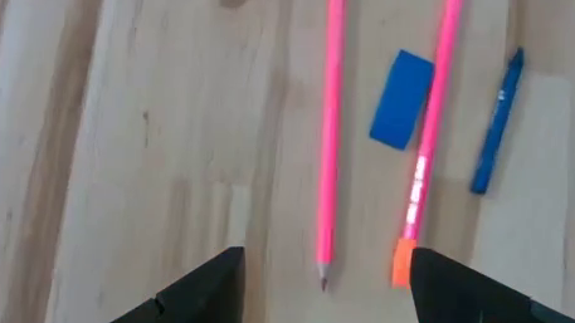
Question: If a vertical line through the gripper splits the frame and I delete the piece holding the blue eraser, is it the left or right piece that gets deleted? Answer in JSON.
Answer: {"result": "right"}

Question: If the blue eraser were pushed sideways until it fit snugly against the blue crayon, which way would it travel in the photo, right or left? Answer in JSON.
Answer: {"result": "right"}

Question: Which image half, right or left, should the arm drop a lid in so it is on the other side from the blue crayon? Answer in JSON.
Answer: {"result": "left"}

